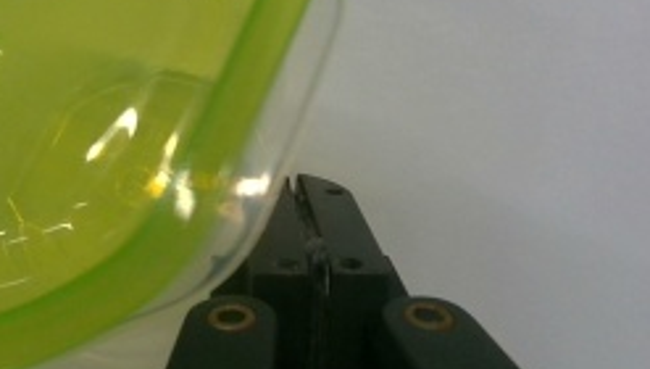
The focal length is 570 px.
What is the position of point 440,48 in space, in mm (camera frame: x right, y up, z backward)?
(29, 35, -153)

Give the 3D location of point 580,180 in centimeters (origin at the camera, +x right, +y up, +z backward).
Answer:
(5.8, 0.1, -14.1)

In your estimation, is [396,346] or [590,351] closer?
[396,346]

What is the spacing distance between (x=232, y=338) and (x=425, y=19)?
0.115 m

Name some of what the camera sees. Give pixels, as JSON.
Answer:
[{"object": "container", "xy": [3, 125]}]

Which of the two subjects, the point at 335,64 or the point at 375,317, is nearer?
the point at 375,317

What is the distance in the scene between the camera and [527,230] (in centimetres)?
13.8

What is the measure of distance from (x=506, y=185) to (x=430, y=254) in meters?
0.025

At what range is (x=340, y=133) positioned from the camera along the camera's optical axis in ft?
0.487

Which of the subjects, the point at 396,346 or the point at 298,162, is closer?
the point at 396,346

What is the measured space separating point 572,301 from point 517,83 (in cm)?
5.3

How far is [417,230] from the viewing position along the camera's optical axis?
0.137 m

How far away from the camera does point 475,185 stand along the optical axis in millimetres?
141

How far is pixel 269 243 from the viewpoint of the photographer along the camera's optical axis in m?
0.088

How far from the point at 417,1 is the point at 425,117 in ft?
0.113

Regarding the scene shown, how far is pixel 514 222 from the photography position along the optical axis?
13.8 cm

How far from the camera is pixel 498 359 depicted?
66 mm

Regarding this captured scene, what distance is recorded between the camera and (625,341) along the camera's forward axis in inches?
5.04
